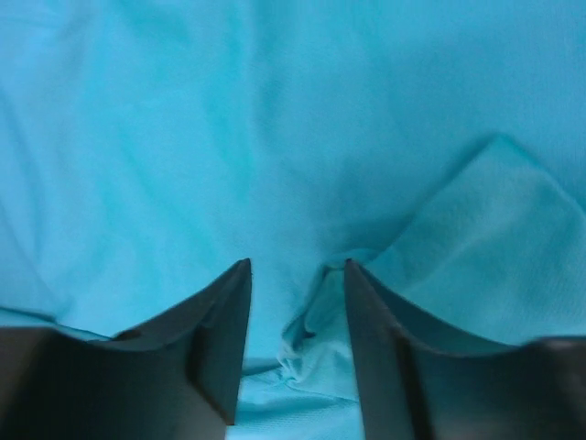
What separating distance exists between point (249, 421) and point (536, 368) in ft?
0.74

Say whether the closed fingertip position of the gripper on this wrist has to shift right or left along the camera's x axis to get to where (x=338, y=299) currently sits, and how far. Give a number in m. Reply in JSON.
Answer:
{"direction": "right", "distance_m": 0.020}

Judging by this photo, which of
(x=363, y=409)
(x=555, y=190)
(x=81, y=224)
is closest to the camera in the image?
(x=363, y=409)

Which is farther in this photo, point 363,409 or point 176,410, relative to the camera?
point 363,409

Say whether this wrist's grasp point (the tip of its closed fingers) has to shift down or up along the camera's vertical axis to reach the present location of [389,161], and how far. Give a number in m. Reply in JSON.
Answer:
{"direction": "up", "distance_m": 0.045}

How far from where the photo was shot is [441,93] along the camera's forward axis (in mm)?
135

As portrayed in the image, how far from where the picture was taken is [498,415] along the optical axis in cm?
4.1

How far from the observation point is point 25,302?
0.955 feet

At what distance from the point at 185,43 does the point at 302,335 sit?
0.15 m

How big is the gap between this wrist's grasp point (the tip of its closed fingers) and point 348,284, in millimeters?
24

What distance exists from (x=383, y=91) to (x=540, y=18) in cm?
5.5

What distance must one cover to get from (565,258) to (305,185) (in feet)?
0.36

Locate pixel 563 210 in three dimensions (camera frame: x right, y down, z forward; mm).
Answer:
(98, -6, 132)

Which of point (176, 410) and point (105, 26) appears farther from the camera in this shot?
point (105, 26)

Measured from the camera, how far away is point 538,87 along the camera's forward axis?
0.12 m

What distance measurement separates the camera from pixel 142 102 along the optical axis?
0.18 m

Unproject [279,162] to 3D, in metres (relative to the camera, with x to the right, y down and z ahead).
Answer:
(-0.010, -0.030, 0.170)

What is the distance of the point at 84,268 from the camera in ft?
0.81

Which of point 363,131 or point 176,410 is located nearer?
point 176,410

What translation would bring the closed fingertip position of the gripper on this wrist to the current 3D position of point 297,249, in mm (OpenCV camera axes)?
(0, -6, 33)

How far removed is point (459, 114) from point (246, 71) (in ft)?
0.30

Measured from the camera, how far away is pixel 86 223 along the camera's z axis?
0.23m

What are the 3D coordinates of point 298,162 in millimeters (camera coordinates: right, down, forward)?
(-1, -29, 166)

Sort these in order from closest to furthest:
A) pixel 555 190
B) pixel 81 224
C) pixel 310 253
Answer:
pixel 555 190, pixel 310 253, pixel 81 224

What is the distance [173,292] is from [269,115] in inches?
5.04

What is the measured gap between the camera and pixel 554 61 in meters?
0.12

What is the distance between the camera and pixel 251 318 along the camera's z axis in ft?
0.68
